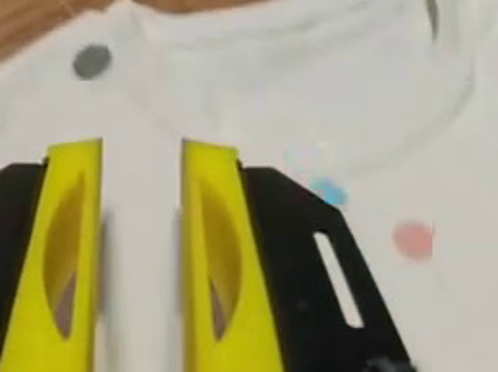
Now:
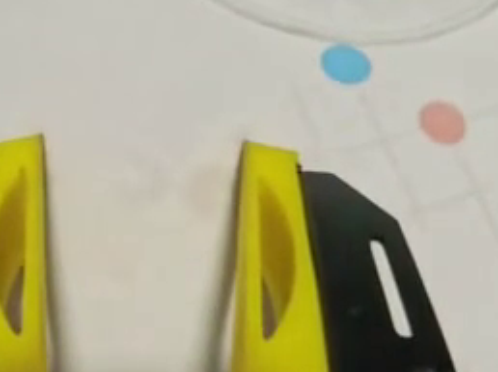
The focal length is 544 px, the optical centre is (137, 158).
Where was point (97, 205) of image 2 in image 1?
[110, 345]
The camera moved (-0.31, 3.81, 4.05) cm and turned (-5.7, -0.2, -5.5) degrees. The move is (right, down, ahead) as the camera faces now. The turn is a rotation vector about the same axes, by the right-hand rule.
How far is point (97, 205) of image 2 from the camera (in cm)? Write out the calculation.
In image 1: (110, 345)
Lens distortion: too large to triangulate
Depth by eye ≈ 18.3 cm
